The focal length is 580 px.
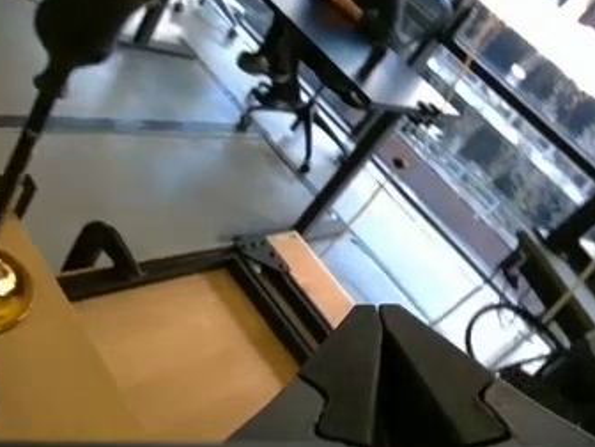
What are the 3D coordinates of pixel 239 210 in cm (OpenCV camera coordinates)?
(-24.0, -5.5, 244.1)

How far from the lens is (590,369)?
0.417 meters

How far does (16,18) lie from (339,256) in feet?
5.716

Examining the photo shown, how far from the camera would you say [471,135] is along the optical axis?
336.6cm

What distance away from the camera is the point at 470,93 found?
3.352m

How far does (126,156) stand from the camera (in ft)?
7.405

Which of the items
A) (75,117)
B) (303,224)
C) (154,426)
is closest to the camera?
(154,426)

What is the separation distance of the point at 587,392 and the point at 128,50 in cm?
289.1

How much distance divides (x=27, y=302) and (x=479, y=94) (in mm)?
3312

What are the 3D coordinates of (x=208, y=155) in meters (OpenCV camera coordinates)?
(-0.401, -0.307, 2.615)

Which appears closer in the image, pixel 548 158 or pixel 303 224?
pixel 303 224

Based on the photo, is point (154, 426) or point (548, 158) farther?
point (548, 158)

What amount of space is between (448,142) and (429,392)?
3.531m

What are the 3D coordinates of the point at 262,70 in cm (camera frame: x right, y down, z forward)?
(-16.1, -72.8, 274.3)

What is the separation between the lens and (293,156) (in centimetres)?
307.1

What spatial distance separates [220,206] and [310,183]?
0.744 m

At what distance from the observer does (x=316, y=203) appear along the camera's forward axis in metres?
2.436

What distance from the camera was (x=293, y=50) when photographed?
2.752 meters

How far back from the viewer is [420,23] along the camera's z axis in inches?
134.99

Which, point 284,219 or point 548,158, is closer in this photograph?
point 284,219

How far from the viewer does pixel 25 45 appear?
94.55 inches

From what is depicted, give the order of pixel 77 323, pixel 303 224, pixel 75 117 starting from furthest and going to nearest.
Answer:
pixel 303 224 > pixel 75 117 > pixel 77 323

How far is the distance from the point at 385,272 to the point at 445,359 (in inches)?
105.35
